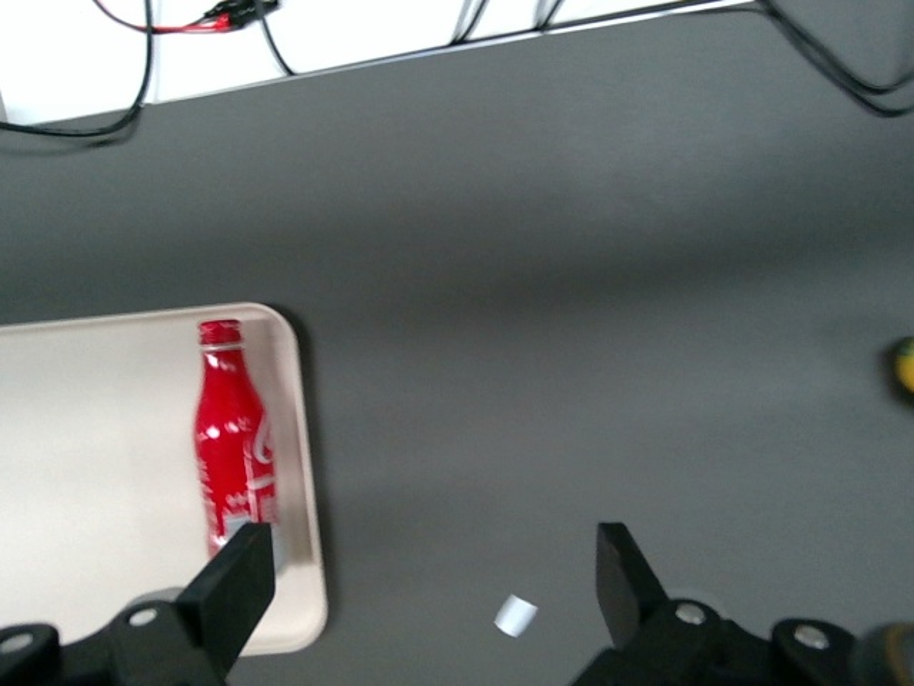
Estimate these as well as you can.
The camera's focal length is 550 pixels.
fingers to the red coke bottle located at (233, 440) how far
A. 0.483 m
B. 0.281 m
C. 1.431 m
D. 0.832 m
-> B.
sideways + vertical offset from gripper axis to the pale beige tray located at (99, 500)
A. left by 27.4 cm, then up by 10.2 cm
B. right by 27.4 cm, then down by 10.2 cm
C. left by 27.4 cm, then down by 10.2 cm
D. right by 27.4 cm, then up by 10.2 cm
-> C.
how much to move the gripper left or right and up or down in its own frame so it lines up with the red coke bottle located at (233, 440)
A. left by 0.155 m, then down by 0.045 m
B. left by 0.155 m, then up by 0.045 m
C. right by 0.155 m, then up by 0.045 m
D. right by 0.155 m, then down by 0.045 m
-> A.
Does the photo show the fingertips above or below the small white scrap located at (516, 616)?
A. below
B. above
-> B.
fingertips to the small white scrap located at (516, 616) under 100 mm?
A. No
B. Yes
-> A.
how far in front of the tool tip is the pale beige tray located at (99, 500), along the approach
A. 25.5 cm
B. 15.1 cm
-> A.
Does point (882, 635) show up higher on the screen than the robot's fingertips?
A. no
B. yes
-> A.
